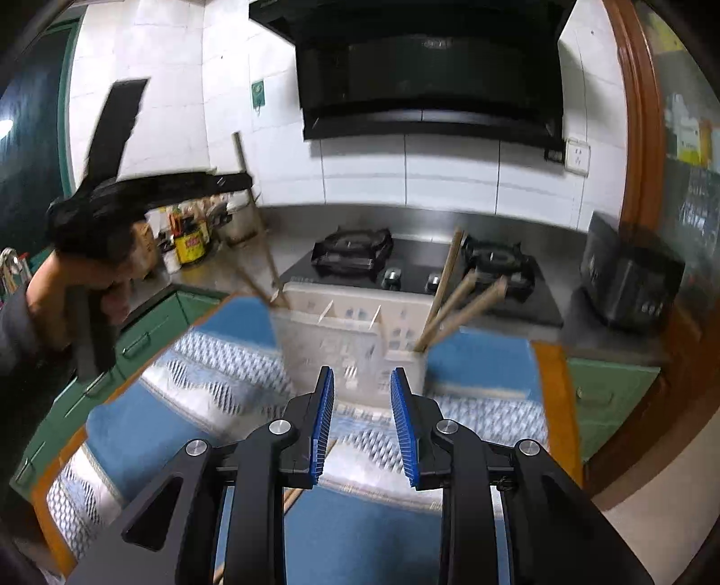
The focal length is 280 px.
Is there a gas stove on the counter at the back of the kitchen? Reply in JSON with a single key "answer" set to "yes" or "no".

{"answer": "yes"}

distance from camera to the white utensil holder at (355, 332) in mm? Answer in a sentence.

It's 278mm away.

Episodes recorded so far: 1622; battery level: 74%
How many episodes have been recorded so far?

So far, 1622 episodes have been recorded.

Next: the spot at pixel (382, 411) or the spot at pixel (297, 271), which is closer to the camera? Answer in a sentence.

I'd say the spot at pixel (382, 411).

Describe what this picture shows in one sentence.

A kitchen table with a blue and white cloth holds a white utensil holder with sticks in it, while a hand on the left holds a black gripper device and black jaws with blue pads reach in from the bottom.

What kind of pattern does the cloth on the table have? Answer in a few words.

Blue and white patterned bands

